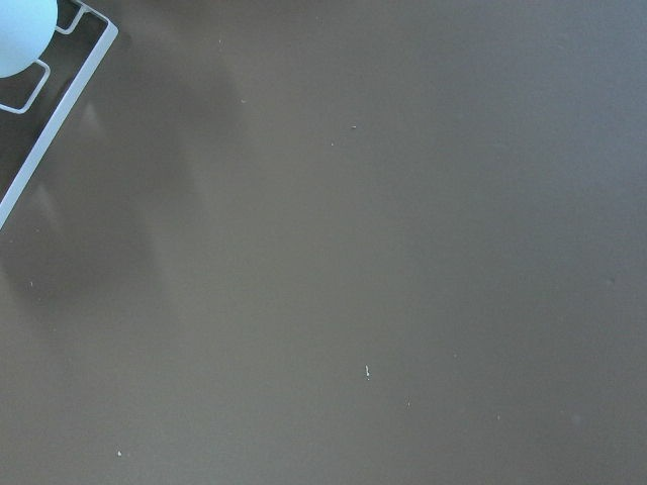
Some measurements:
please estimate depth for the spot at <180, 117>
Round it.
37 cm.

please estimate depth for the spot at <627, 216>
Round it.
37 cm.

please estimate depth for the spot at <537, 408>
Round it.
37 cm.

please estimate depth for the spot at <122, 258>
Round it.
37 cm.

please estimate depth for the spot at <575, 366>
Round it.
37 cm.

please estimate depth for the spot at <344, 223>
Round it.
37 cm.

